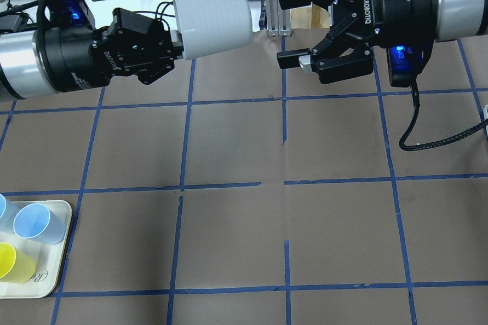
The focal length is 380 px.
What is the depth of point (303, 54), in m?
0.42
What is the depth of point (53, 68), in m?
0.45
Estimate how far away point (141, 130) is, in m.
0.96
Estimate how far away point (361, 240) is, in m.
0.82
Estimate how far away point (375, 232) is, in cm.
82.6
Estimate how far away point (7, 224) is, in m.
0.82
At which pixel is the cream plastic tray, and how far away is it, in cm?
(47, 257), 83.5 cm
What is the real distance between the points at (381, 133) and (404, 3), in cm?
54.8
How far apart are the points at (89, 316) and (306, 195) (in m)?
0.52
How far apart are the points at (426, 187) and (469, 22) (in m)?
0.52
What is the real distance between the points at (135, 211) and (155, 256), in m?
0.12
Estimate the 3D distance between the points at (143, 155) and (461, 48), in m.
0.87
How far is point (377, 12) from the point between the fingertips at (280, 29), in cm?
11.2
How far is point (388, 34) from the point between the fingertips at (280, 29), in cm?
12.5
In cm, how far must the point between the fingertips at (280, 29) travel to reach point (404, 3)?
14.1
